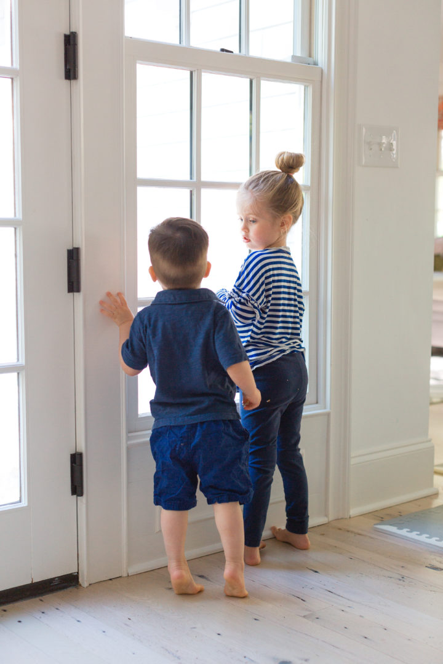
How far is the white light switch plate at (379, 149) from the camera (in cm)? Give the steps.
Opposite edges: (380, 126), (380, 168)
Physical size ≈ 14.7 cm
Size in the image = 168 − 126 = 42 px
Focal length ≈ 730 px
Distance = focal length × physical size / size in the image = 730 × 14.7 / 42 = 255.5 cm
